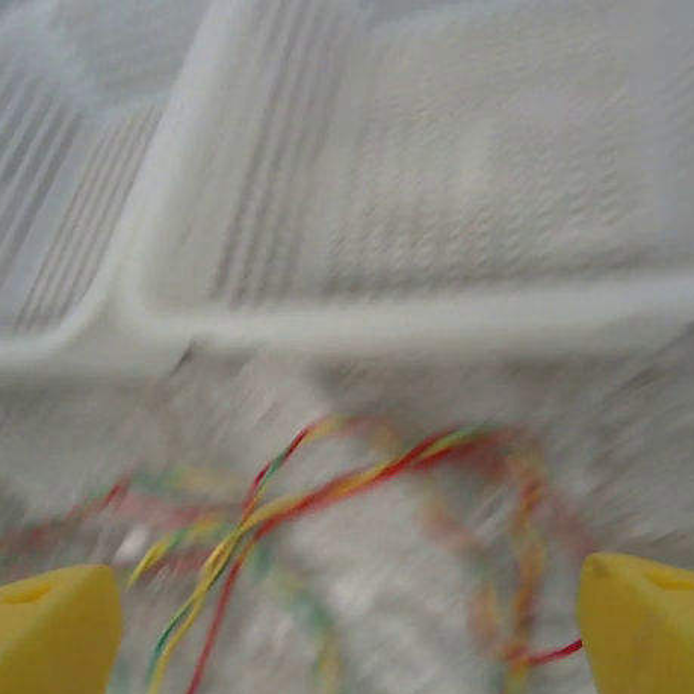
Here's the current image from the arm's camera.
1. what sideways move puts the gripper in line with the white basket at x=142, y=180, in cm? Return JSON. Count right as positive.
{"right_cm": -9.9}
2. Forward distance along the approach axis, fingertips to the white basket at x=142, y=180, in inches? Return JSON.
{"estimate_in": 9.2}
